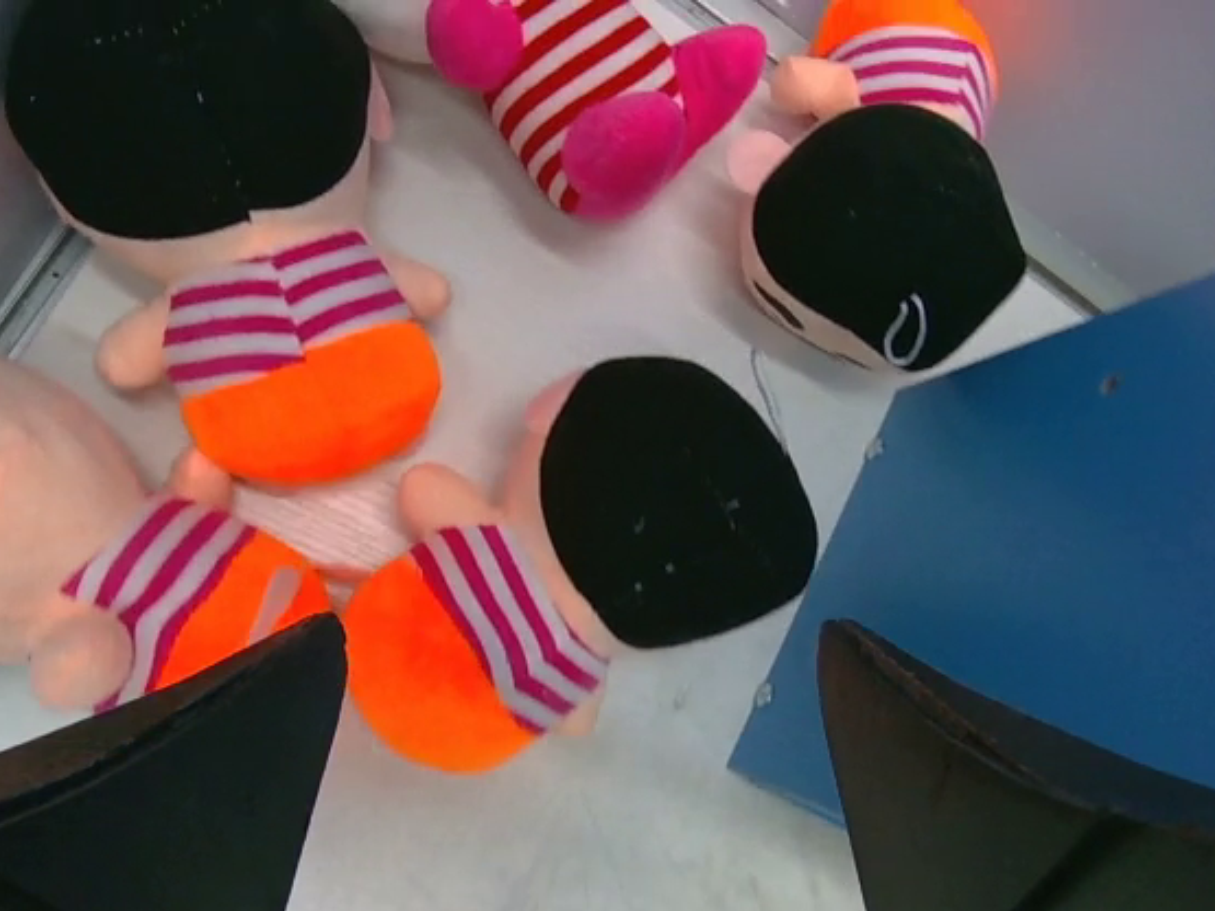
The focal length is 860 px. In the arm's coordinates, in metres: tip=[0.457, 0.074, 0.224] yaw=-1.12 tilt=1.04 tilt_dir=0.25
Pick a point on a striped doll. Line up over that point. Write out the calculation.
Striped doll: pixel (600, 104)
Spot straight below the gripper: (469, 636)
Gap right in the image ≈ 0.039 m
Gap up in the image ≈ 0.187 m
Image right, in the arm's axes = (cos(yaw), sin(yaw)) = (cos(-1.12), sin(-1.12)) = (0.436, -0.900)
Image up, in the arm's axes = (-sin(yaw), cos(yaw)) = (0.900, 0.436)
Move = gap right × image right + gap up × image up = 0.039 × (0.436, -0.900) + 0.187 × (0.900, 0.436) = (0.185, 0.046) m
New position = tip + move = (0.457, 0.074) + (0.185, 0.046) = (0.642, 0.120) m
Distance to move = √(0.185² + 0.046²) = 0.191 m
Lined up before the move (within 0.02 m)? 0.191 ≥ 0.02, so no
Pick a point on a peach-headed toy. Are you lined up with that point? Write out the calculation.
Peach-headed toy: pixel (88, 579)
Spot straight below the gripper: (469, 636)
Gap right in the image ≈ -0.108 m
Gap up in the image ≈ 0.014 m
Image right, in the arm's axes = (cos(yaw), sin(yaw)) = (cos(-1.12), sin(-1.12)) = (0.436, -0.900)
Image up, in the arm's axes = (-sin(yaw), cos(yaw)) = (0.900, 0.436)
Move = gap right × image right + gap up × image up = -0.108 × (0.436, -0.900) + 0.014 × (0.900, 0.436) = (-0.034, 0.103) m
New position = tip + move = (0.457, 0.074) + (-0.034, 0.103) = (0.423, 0.177) m
Distance to move = √((-0.034)² + 0.103²) = 0.108 m
Lined up (within 0.02 m)? 0.108 ≥ 0.02, so no
